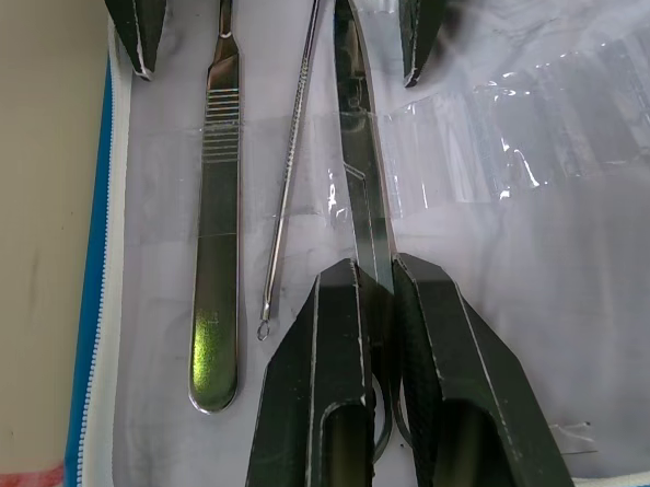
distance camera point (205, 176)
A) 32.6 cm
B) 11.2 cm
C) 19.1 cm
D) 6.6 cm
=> B
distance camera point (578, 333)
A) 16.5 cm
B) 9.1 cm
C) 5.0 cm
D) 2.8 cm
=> B
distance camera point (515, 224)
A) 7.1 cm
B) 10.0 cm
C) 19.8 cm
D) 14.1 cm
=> B
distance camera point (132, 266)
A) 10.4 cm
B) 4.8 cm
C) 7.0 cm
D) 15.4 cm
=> A
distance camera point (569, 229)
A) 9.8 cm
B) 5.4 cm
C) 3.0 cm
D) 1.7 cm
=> A
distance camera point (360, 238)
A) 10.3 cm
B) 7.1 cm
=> A
